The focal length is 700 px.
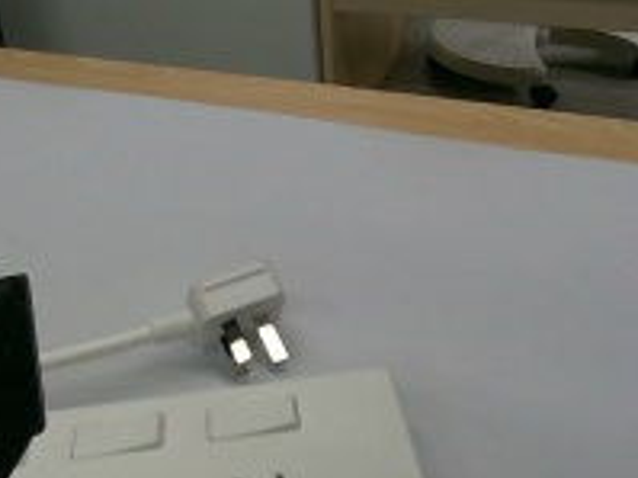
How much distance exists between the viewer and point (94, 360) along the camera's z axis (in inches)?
11.15

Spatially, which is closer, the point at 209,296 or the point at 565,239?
the point at 209,296

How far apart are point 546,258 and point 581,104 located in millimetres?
1581

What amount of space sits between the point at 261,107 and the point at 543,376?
0.315 metres

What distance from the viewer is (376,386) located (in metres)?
0.236

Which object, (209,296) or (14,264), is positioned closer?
(209,296)

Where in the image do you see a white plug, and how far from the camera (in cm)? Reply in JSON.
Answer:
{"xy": [242, 315], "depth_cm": 26.9}

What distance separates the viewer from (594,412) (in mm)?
253

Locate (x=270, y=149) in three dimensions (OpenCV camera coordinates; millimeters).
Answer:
(-29, -54, 424)

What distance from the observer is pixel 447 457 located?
0.240m

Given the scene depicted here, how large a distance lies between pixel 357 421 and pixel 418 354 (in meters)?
0.064

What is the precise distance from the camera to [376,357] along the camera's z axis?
28.0 cm

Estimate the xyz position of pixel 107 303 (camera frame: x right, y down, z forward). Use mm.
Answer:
(-96, 29, 313)

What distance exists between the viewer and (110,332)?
11.69 inches

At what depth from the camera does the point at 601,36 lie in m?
1.945

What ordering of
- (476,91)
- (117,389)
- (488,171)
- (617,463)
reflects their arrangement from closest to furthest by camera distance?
(617,463)
(117,389)
(488,171)
(476,91)

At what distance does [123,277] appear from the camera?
1.071ft
